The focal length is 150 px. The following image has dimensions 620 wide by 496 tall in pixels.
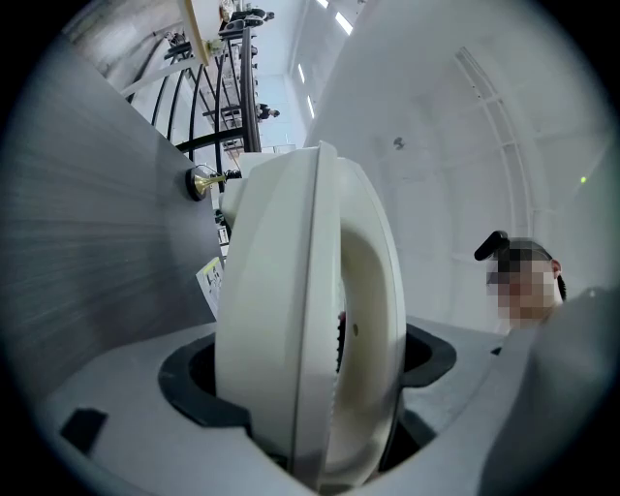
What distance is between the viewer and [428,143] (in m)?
1.761

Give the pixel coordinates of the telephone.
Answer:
(291, 321)

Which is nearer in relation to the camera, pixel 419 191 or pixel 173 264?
pixel 173 264

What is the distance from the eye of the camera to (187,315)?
0.315m

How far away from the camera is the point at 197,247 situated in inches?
17.89

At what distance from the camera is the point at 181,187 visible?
0.390 m

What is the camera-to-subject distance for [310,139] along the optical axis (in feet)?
10.182

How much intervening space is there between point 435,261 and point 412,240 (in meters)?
0.662

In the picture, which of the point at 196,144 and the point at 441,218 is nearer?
the point at 196,144

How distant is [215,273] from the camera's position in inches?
20.92

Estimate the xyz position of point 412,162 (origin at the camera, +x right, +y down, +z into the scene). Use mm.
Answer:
(1933, -1601, 2230)

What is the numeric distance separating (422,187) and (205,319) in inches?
129.50

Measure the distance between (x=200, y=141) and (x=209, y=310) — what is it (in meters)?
0.945

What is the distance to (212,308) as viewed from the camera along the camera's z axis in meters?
0.454

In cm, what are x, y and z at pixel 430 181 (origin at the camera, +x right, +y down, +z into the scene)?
(209.0, -112.8, 200.6)

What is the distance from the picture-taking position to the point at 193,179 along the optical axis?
0.440 metres

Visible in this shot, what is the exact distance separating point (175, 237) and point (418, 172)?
329.7 centimetres

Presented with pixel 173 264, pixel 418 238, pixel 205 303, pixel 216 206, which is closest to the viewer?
pixel 173 264
